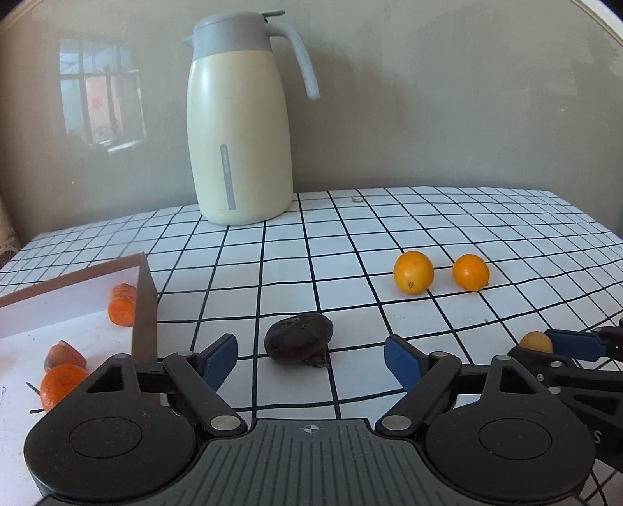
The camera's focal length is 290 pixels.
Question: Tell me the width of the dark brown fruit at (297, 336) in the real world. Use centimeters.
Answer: The width across the dark brown fruit at (297, 336) works out to 4.0 centimeters.

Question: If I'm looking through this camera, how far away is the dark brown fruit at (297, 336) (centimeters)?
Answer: The dark brown fruit at (297, 336) has a depth from the camera of 16.7 centimeters.

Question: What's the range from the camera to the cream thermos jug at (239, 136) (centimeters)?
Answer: From where the picture was taken, the cream thermos jug at (239, 136) is about 29.5 centimeters away.

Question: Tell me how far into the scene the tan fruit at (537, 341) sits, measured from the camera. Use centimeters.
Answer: The tan fruit at (537, 341) sits 14.4 centimeters from the camera.

